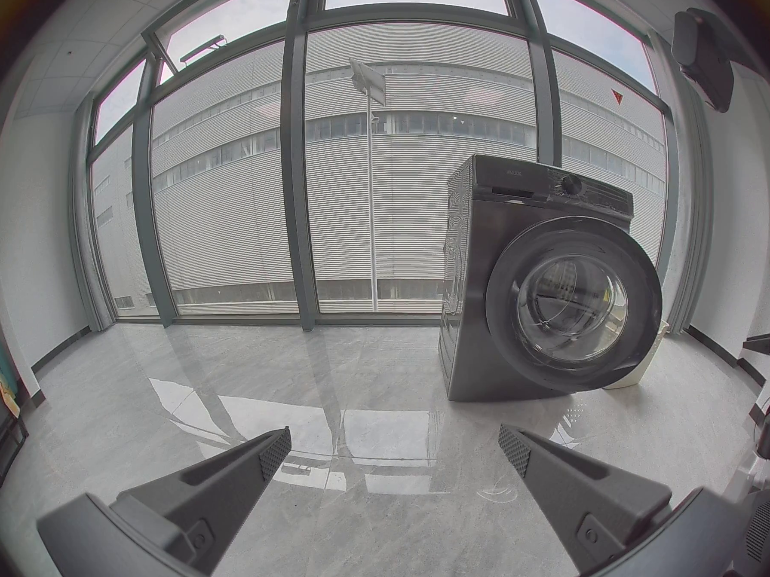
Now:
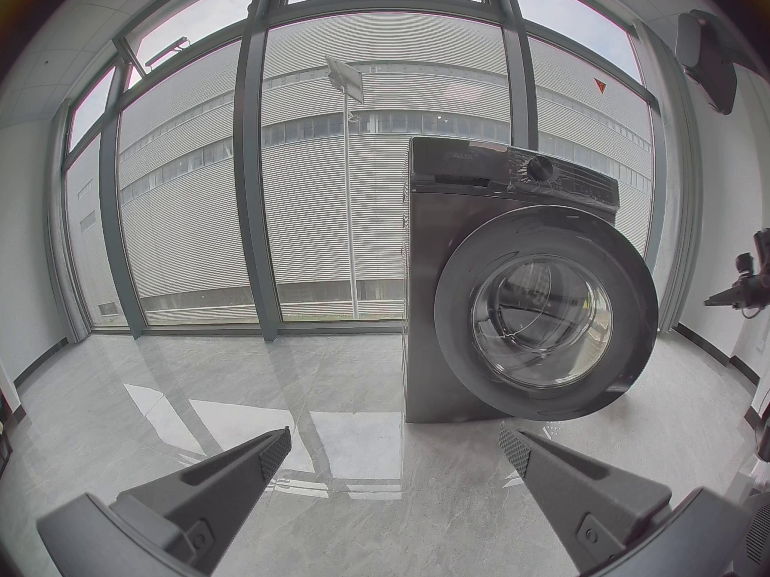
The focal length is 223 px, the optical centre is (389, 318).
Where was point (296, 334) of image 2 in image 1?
[333, 325]
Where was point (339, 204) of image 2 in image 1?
[380, 204]
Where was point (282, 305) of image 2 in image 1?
[319, 297]
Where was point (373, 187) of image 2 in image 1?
[412, 189]
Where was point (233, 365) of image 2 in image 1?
[274, 352]
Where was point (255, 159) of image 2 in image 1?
[300, 156]
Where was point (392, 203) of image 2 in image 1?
[429, 205]
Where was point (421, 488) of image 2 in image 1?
[466, 457]
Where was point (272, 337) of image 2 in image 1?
[310, 326]
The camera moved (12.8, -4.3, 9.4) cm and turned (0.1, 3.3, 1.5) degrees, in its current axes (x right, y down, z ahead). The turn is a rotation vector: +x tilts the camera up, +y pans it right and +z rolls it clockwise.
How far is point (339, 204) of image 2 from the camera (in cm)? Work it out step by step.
Same point in image 1: (380, 204)
Lens distortion: too large to triangulate
Depth ≈ 109.9 cm
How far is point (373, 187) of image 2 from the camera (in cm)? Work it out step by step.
Same point in image 1: (412, 189)
Lens distortion: too large to triangulate
Depth ≈ 106.1 cm
